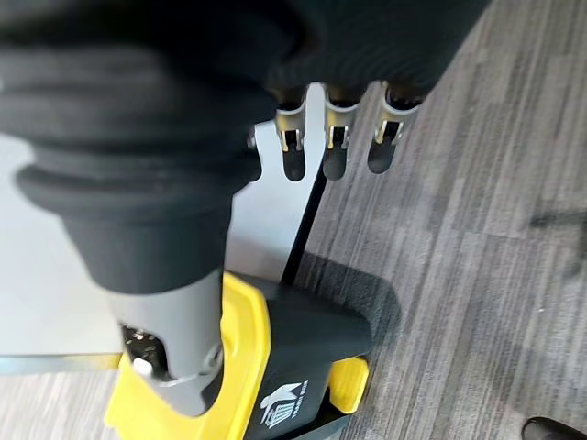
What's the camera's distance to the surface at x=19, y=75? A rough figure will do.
4 cm

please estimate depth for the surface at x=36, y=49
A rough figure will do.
4 cm

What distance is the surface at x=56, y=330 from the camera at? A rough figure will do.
45 cm

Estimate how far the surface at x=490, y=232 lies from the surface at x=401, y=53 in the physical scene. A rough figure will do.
64 cm

